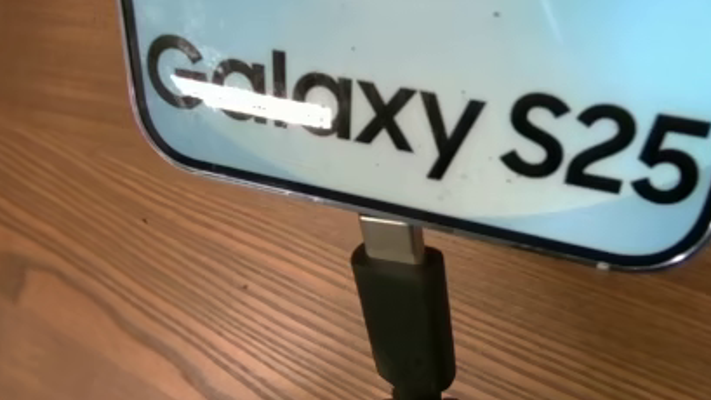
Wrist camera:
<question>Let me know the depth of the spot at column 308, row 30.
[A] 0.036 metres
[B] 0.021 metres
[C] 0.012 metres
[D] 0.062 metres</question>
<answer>D</answer>
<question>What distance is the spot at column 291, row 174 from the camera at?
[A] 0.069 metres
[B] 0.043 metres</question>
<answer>A</answer>
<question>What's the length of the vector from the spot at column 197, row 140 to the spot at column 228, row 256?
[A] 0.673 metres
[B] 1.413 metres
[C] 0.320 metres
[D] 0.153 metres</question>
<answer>C</answer>
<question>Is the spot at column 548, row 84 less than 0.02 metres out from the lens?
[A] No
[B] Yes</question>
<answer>A</answer>
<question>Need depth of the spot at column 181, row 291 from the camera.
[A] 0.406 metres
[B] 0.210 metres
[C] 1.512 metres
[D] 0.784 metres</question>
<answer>A</answer>
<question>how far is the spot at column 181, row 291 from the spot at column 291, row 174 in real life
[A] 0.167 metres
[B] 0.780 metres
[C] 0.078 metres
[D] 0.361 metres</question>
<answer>D</answer>
